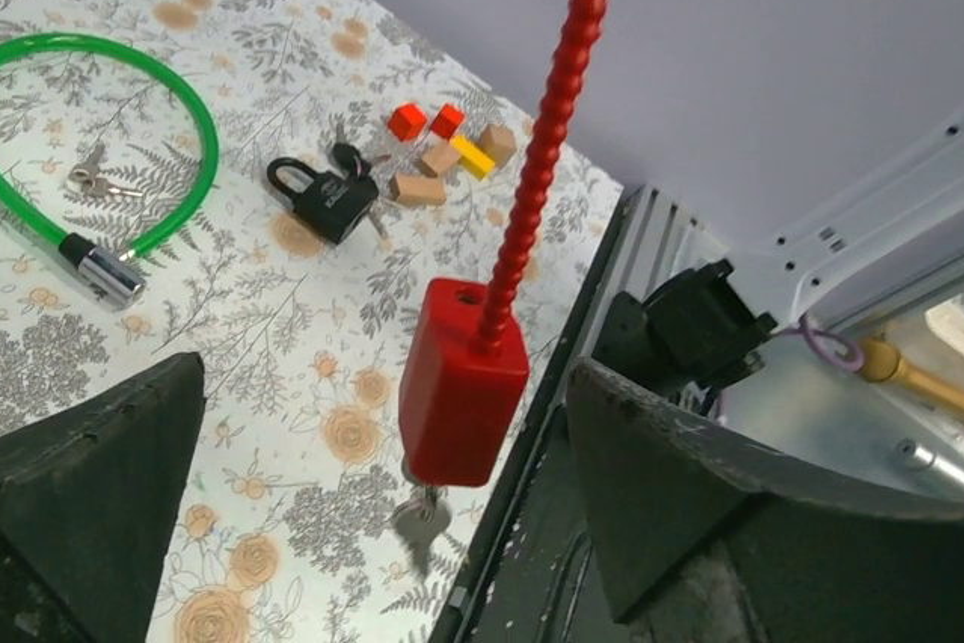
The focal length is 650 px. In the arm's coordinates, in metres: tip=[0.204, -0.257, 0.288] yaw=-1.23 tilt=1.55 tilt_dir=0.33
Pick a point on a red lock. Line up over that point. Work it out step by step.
Red lock: at (463, 385)
Going straight down, the gripper lands at: (379, 369)
Gap right in the picture: about 0.004 m
Gap up in the picture: about -0.019 m
Picture right, in the arm's axes = (cos(yaw), sin(yaw)) = (cos(-1.23), sin(-1.23)) = (0.334, -0.942)
Picture up, in the arm's axes = (-sin(yaw), cos(yaw)) = (0.942, 0.334)
Move = gap right * picture right + gap up * picture up = 0.004 * (0.334, -0.942) + (-0.019) * (0.942, 0.334) = (-0.017, -0.010) m
Target = tip + move = (0.204, -0.257) + (-0.017, -0.010) = (0.187, -0.267) m
Length of the move = sqrt((-0.017)^2 + (-0.010)^2) = 0.01972 m
Lined up before moving (within 0.02 m)? 0.01972 < 0.02, so yes
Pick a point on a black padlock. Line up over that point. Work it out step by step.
Black padlock: at (335, 201)
Going straight down, the gripper lands at: (379, 369)
Gap right in the picture: about 0.055 m (measured parallel to the ground, though from here the point appears left of the landing spot)
Gap up in the picture: about 0.306 m
Picture right, in the arm's axes = (cos(yaw), sin(yaw)) = (cos(-1.23), sin(-1.23)) = (0.334, -0.942)
Picture up, in the arm's axes = (-sin(yaw), cos(yaw)) = (0.942, 0.334)
Move = gap right * picture right + gap up * picture up = 0.055 * (0.334, -0.942) + 0.306 * (0.942, 0.334) = (0.307, 0.050) m
Target = tip + move = (0.204, -0.257) + (0.307, 0.050) = (0.511, -0.207) m
Length of the move = sqrt(0.307^2 + 0.050^2) = 0.311 m
Lined up before moving (within 0.02 m)? 0.311 >= 0.02, so no
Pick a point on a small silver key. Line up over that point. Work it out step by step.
Small silver key: at (424, 515)
Going straight down, the gripper lands at: (379, 369)
Gap right in the picture: about 0.144 m
Gap up in the picture: about 0.074 m (measured parallel to the ground, though from here the point appears below the landing spot)
Picture right, in the arm's axes = (cos(yaw), sin(yaw)) = (cos(-1.23), sin(-1.23)) = (0.334, -0.942)
Picture up, in the arm's axes = (-sin(yaw), cos(yaw)) = (0.942, 0.334)
Move = gap right * picture right + gap up * picture up = 0.144 * (0.334, -0.942) + 0.074 * (0.942, 0.334) = (0.118, -0.111) m
Target = tip + move = (0.204, -0.257) + (0.118, -0.111) = (0.322, -0.368) m
Length of the move = sqrt(0.118^2 + (-0.111)^2) = 0.162 m
Lined up before moving (within 0.02 m)? 0.162 >= 0.02, so no
